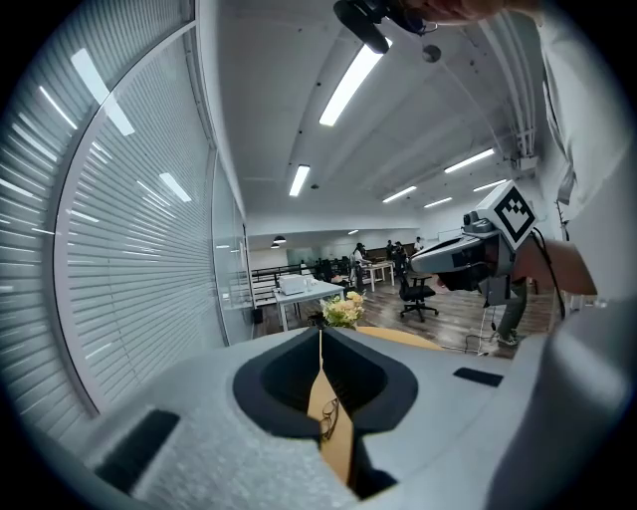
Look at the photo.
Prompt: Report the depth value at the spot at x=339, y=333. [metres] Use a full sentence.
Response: The distance from the camera to the spot at x=339, y=333 is 0.10 m.

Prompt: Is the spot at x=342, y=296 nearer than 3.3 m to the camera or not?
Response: yes

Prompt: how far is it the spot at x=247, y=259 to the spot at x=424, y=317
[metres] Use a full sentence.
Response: The distance separating the spot at x=247, y=259 and the spot at x=424, y=317 is roughly 4.39 m.

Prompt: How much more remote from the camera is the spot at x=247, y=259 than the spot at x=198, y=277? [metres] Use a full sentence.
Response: How much farther the spot at x=247, y=259 is than the spot at x=198, y=277 from the camera: 3.27 m.

